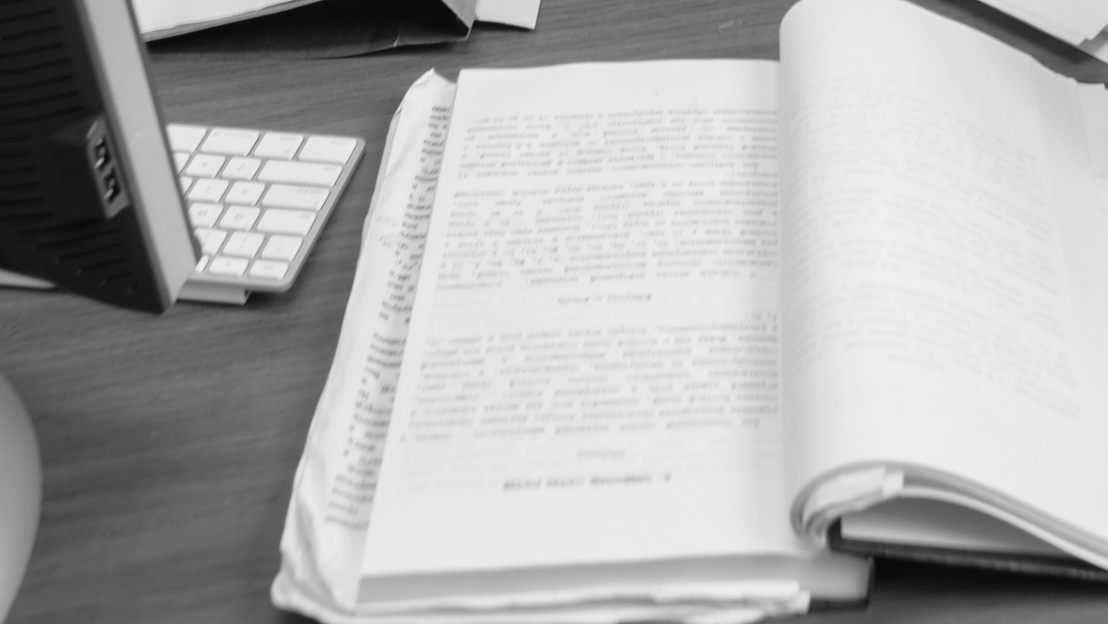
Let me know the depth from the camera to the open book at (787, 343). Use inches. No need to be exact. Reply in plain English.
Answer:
Roughly 38 inches.
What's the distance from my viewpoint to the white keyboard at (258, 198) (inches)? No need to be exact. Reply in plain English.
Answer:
Depth: 43 inches.
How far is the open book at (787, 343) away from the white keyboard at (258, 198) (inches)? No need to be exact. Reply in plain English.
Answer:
Around 11 inches, point to point.
